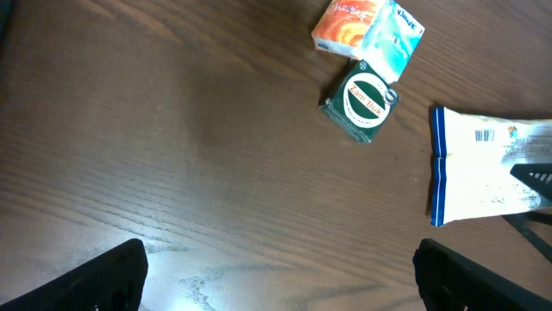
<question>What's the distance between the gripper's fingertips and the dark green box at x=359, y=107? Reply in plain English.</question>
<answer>The Euclidean distance from the gripper fingertips to the dark green box at x=359, y=107 is 22.3 cm.</answer>
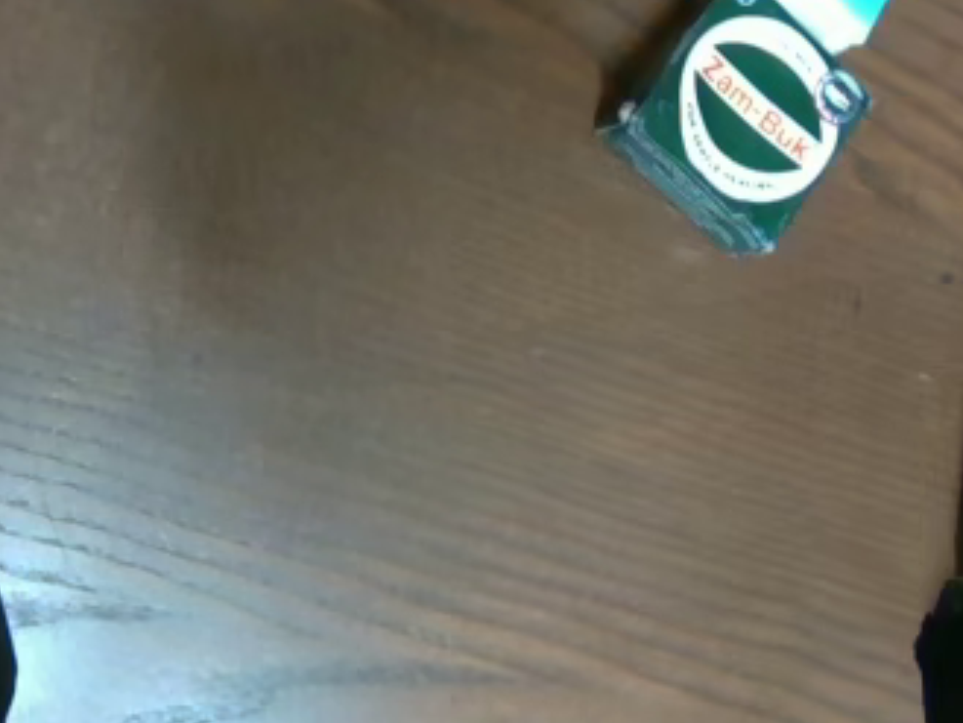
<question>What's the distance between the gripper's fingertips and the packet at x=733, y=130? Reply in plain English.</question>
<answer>The Euclidean distance from the gripper fingertips to the packet at x=733, y=130 is 22.3 cm.</answer>
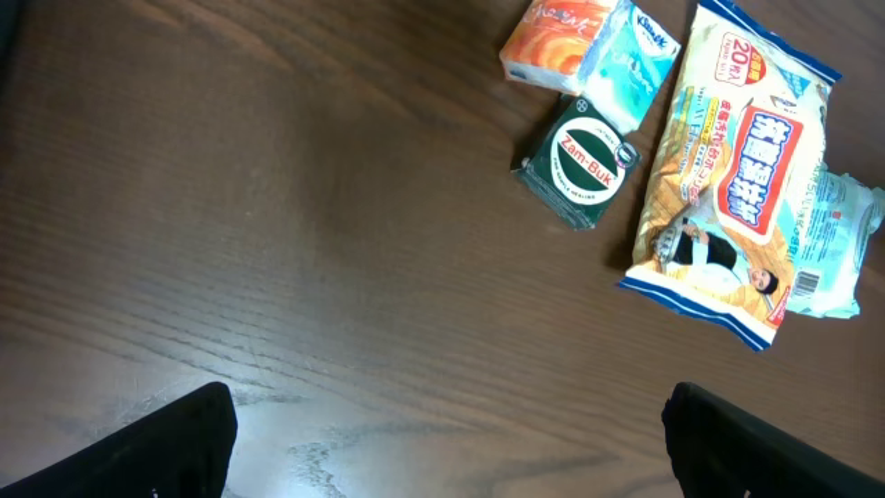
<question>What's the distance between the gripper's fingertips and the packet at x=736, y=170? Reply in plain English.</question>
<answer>The Euclidean distance from the gripper fingertips to the packet at x=736, y=170 is 29.8 cm.</answer>
